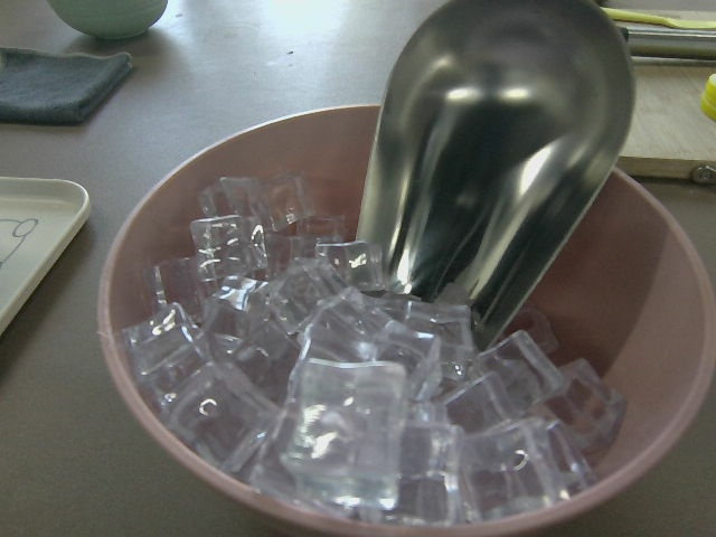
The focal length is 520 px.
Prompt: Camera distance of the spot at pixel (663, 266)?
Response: 7.6 in

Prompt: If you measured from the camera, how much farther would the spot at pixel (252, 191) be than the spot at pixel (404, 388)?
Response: 3.1 in

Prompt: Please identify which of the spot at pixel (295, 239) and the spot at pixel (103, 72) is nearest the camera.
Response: The spot at pixel (295, 239)

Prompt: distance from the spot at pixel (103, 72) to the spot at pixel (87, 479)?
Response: 15.9 in

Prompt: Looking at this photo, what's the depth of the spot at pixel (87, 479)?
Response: 8.6 in

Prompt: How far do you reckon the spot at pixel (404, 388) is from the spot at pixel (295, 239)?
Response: 4.2 in

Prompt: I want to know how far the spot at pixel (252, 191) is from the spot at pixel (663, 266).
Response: 6.7 in

